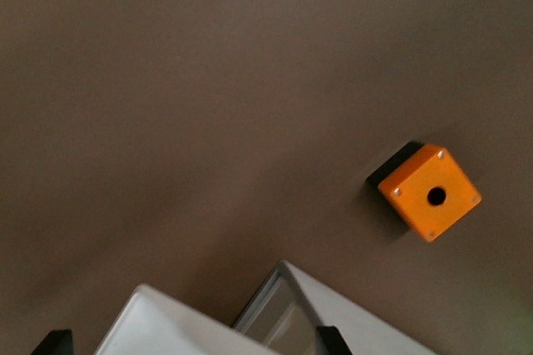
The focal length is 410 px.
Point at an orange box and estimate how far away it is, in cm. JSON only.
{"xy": [429, 189], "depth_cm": 43.2}
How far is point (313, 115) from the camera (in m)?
0.466
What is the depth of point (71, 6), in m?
0.419
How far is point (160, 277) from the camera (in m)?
0.499
